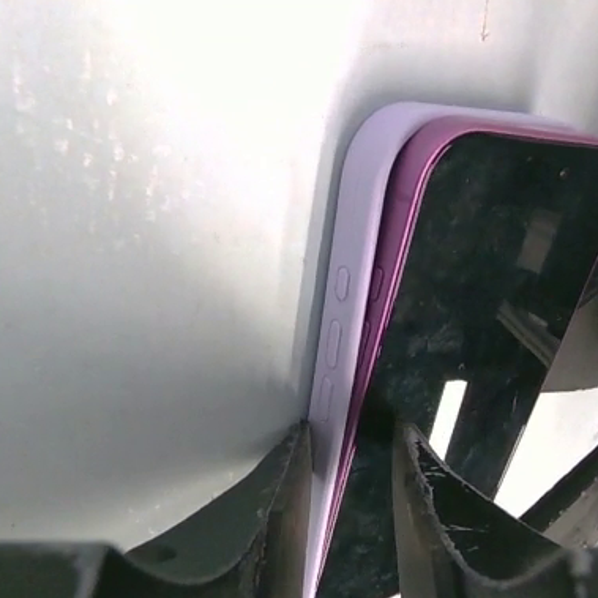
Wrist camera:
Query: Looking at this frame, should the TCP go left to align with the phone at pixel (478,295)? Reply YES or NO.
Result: NO
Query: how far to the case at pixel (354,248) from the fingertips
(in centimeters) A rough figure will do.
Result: 5
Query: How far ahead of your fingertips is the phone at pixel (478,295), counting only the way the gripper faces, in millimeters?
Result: 23
